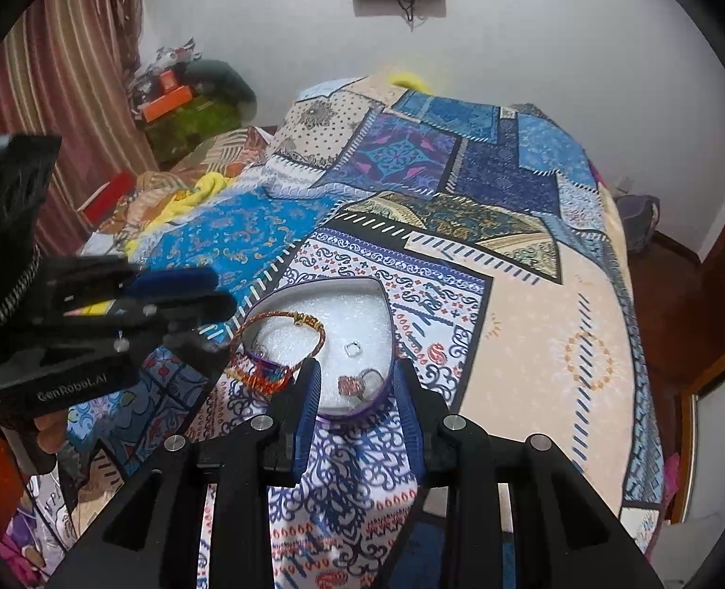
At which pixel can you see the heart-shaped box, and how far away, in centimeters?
[316,291], 19.9 centimeters

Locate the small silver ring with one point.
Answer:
(352, 349)

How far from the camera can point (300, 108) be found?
1.825ft

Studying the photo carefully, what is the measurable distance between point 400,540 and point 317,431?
0.282 ft

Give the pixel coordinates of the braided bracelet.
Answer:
(287, 322)

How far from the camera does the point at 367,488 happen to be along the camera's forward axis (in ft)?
0.453

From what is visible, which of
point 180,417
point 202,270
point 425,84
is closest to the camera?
point 202,270

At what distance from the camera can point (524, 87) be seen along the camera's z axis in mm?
891

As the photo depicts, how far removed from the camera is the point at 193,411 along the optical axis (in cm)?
18.0

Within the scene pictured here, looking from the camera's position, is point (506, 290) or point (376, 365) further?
point (506, 290)

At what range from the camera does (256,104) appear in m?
1.392

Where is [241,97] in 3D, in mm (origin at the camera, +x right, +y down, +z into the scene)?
(-697, -1160, 1316)

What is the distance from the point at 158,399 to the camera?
0.581 ft

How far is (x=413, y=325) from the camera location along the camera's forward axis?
0.214 m

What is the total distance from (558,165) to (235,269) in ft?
1.936

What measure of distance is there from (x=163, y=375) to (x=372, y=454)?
0.171m

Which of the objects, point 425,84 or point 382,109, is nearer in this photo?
point 382,109

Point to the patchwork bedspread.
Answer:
[551,315]

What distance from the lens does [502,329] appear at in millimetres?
208

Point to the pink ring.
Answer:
(356, 385)

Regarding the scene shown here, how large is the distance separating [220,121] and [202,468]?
1821mm

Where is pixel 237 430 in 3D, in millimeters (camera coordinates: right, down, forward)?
(-36, 39, 72)
